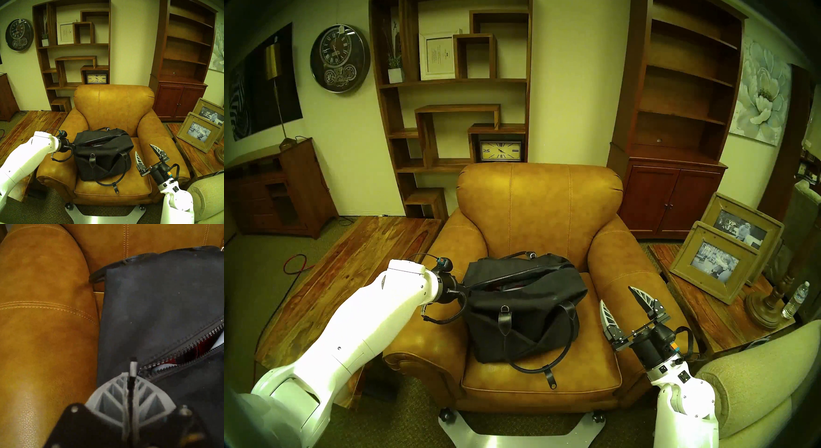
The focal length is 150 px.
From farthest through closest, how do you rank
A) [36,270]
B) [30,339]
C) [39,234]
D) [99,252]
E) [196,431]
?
[99,252] > [39,234] > [36,270] > [30,339] > [196,431]

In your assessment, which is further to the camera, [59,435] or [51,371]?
[51,371]

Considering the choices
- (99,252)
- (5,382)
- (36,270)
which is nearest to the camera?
(5,382)

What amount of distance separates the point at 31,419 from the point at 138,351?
14.8 centimetres

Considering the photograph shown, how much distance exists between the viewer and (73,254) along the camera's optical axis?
14.89 inches

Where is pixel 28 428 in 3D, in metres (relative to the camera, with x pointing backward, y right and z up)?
(-0.162, -0.095, -0.103)

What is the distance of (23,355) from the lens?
0.669 feet

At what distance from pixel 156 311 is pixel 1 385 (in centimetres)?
20.1

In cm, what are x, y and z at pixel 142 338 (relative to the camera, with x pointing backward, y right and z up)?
(-12.5, 2.5, -0.2)

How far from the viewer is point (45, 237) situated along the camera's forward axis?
0.355m

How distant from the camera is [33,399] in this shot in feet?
0.586

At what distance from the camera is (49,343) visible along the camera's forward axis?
0.224 metres

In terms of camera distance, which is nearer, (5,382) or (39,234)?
(5,382)

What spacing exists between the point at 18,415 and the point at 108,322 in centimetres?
14.9

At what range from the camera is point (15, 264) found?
29.1cm

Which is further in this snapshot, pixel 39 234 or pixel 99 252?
pixel 99 252

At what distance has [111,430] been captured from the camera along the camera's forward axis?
0.065m

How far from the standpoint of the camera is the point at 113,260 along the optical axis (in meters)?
0.451

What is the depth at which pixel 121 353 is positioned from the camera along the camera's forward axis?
12.8 cm

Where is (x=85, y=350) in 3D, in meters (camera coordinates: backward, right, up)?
(-0.249, -0.044, -0.023)

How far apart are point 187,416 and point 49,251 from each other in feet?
1.280

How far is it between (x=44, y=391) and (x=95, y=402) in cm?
13.0

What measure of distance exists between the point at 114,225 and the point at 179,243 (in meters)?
0.215
